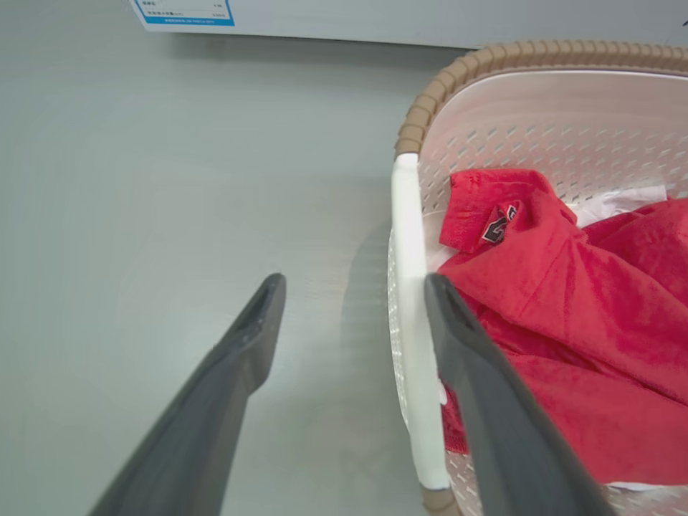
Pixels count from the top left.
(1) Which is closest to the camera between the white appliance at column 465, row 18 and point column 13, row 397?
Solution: point column 13, row 397
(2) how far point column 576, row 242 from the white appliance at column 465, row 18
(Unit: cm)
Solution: 21.1 centimeters
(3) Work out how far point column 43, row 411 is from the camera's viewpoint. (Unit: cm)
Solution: 23.8 centimeters
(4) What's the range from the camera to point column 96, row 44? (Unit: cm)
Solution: 32.3 centimeters
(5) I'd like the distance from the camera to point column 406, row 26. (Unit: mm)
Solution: 293 millimeters
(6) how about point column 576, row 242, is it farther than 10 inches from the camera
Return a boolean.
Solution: false
